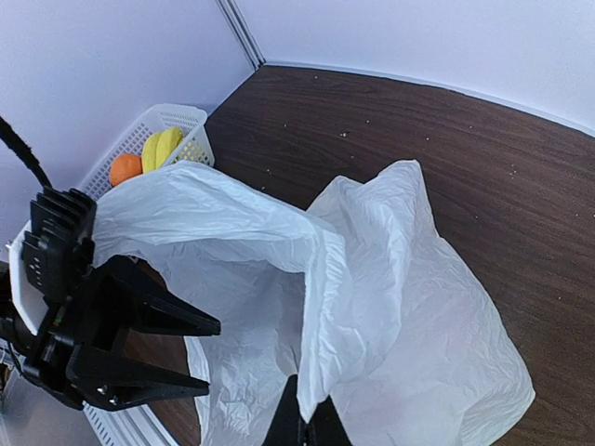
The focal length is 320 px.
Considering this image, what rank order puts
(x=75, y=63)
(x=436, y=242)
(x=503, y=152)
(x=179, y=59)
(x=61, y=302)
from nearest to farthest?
(x=61, y=302) < (x=436, y=242) < (x=503, y=152) < (x=75, y=63) < (x=179, y=59)

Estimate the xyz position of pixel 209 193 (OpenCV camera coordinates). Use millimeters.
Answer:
(-54, -16, 178)

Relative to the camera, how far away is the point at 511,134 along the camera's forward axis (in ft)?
1.318

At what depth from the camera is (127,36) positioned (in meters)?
0.523

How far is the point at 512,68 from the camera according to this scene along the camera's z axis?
0.390 m

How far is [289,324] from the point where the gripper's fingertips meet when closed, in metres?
0.244

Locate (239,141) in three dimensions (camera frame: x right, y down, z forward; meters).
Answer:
(-0.123, -0.156, 0.599)

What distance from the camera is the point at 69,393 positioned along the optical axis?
136 millimetres

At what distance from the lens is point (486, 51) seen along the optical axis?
0.401 meters

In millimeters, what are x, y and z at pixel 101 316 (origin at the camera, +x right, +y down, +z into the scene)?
(-129, 61, 169)

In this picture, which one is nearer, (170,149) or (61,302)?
(61,302)

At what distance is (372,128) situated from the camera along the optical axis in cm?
50.0

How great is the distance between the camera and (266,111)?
624mm

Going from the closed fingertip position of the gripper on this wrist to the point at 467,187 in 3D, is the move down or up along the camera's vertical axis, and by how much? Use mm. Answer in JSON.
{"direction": "up", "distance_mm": 101}

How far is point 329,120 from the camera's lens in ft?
1.782

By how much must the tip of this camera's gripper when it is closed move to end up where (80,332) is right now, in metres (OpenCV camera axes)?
(-0.126, 0.008, 0.047)

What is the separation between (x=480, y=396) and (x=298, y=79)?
2.181ft

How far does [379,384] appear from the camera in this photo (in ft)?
0.890

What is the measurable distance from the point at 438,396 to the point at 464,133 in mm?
376

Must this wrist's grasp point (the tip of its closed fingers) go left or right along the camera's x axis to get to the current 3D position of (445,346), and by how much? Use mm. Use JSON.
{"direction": "right", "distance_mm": 142}

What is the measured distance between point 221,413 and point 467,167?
1.426 feet

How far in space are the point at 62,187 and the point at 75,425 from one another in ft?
1.566

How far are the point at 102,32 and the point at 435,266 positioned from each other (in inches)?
28.60

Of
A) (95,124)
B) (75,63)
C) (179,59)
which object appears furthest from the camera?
(179,59)

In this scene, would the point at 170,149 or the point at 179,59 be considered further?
the point at 179,59

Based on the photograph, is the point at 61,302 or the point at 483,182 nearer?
the point at 61,302

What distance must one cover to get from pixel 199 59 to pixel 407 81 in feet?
1.622
